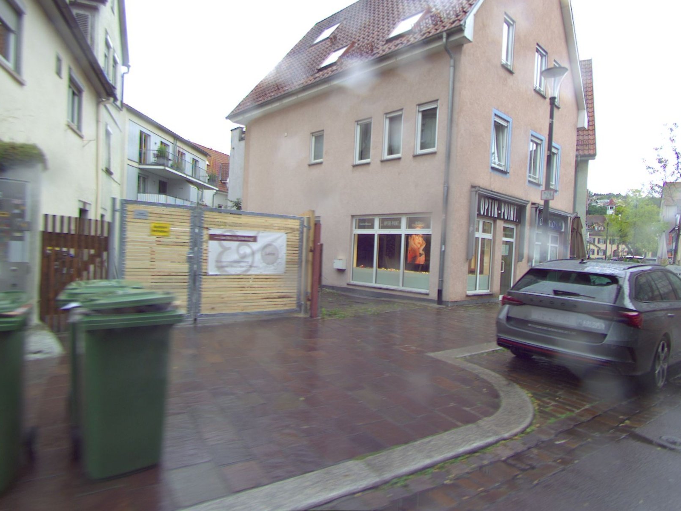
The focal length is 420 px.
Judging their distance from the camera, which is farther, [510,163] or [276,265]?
[510,163]

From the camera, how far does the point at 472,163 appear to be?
1108 centimetres

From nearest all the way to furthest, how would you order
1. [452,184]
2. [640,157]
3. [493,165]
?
[452,184]
[493,165]
[640,157]

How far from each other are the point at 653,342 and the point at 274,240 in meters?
5.80

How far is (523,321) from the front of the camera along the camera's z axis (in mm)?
5111

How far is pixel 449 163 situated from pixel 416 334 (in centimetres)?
430

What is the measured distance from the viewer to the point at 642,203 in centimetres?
2804

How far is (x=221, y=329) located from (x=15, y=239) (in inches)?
131

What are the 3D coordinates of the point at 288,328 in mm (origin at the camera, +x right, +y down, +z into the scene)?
(-1010, 1359, 8029)

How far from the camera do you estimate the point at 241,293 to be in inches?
294

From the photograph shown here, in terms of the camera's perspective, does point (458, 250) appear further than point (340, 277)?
No

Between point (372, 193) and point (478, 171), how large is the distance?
9.67 feet

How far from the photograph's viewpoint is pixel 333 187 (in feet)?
44.1

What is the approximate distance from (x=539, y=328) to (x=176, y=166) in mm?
29729

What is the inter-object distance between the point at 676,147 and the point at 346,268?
40.5 feet

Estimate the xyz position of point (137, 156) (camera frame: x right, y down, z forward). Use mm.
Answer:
(-16000, -7432, 32773)

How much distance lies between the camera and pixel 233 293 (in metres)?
7.38

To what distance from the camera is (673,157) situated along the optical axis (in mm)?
14478

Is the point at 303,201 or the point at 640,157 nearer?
the point at 303,201

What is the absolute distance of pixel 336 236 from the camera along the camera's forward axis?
1328 centimetres

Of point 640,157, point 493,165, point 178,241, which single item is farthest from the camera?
point 640,157

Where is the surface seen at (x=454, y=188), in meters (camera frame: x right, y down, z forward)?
(2.85, -1.61, 10.52)

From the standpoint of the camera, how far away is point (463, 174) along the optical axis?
10779 mm
